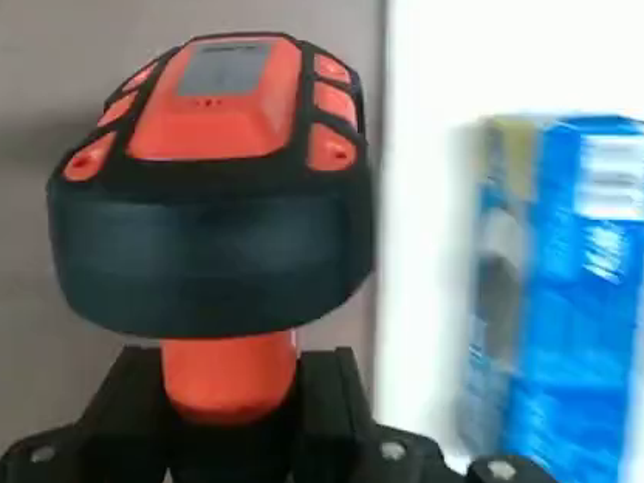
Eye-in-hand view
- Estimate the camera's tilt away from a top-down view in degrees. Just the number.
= 14
